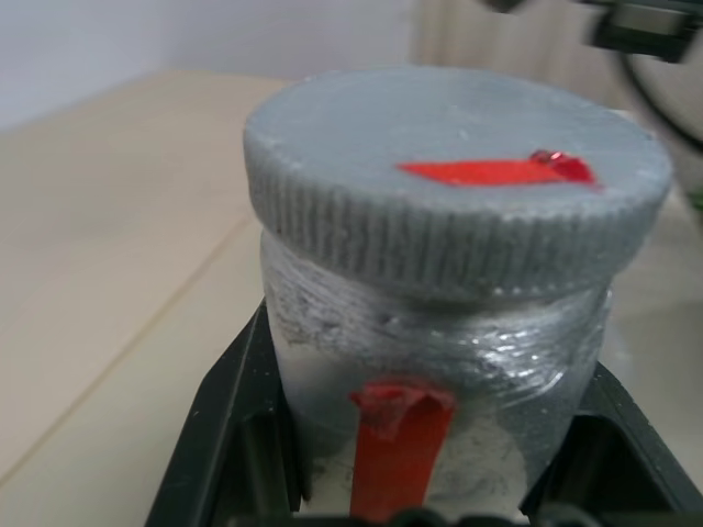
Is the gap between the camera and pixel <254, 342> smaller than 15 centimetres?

Yes

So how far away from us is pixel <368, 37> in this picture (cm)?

81.5 centimetres

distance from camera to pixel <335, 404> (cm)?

5.6 centimetres

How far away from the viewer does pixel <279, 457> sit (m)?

0.062 metres

